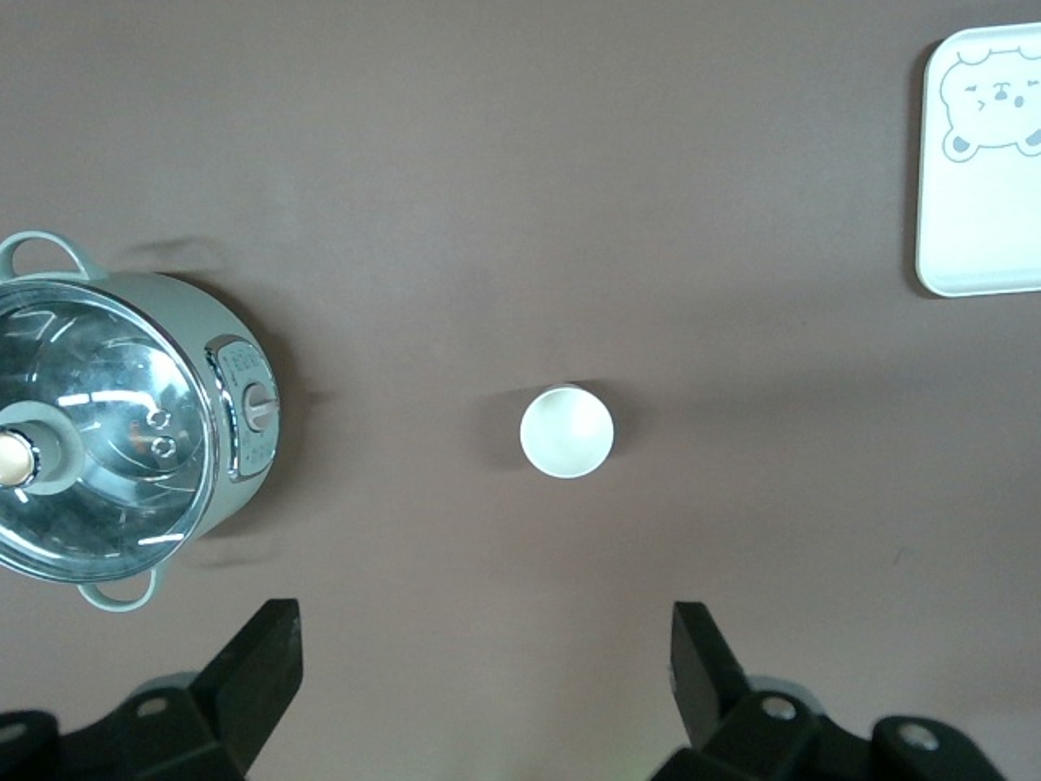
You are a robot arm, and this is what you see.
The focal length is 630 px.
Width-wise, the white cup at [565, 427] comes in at 0.079 m.
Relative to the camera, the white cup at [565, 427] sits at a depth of 0.581 m.
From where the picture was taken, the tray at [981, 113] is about 0.542 m away.
